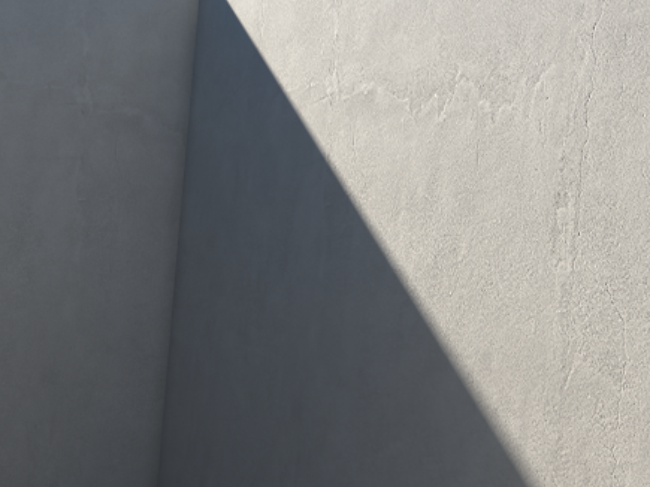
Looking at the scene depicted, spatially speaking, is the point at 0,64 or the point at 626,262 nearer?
the point at 626,262

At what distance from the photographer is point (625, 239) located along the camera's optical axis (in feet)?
13.5

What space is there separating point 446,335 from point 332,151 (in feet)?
3.60

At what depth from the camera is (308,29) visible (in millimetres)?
5755

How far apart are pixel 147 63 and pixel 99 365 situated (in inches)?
59.1

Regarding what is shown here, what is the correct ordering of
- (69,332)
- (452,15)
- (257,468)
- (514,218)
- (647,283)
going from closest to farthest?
1. (647,283)
2. (514,218)
3. (452,15)
4. (257,468)
5. (69,332)

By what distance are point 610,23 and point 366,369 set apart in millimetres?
1629

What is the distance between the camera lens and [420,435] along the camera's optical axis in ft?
15.8

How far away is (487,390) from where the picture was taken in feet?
14.9

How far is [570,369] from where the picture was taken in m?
4.23

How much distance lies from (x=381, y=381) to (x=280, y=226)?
1.04m

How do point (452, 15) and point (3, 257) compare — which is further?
point (3, 257)

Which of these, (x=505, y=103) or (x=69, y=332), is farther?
(x=69, y=332)

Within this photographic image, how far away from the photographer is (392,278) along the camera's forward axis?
5.06m

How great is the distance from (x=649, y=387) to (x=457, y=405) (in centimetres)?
87

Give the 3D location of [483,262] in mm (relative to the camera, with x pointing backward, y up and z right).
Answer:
(-4632, -67, 541)

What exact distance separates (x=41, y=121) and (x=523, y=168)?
8.65 ft

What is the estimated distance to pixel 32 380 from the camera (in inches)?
243

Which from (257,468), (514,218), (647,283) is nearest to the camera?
(647,283)

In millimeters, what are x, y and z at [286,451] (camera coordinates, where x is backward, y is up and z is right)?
(-5561, -881, -163)

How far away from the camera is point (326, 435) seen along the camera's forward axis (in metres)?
5.32

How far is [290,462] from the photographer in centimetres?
552

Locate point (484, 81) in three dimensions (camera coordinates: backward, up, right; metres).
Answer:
(-4.73, 0.56, 0.55)
